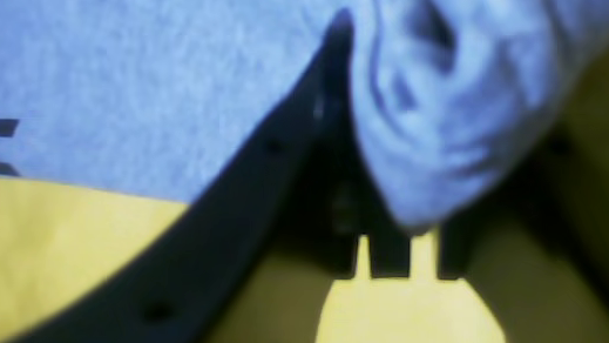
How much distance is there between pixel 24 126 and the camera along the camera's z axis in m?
0.230

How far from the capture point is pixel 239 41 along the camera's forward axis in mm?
165

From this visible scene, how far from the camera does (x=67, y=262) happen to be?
0.731 ft

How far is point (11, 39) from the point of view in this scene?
0.761 ft

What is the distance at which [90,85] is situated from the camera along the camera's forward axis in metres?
0.207

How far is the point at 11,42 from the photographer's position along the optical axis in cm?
23.2

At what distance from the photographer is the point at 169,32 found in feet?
0.596

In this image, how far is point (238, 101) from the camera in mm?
167

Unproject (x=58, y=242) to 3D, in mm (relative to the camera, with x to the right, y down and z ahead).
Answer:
(-77, 21, 225)

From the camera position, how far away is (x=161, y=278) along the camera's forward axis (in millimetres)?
70

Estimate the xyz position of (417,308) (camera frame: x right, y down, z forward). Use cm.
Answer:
(2.6, 3.1, 15.1)
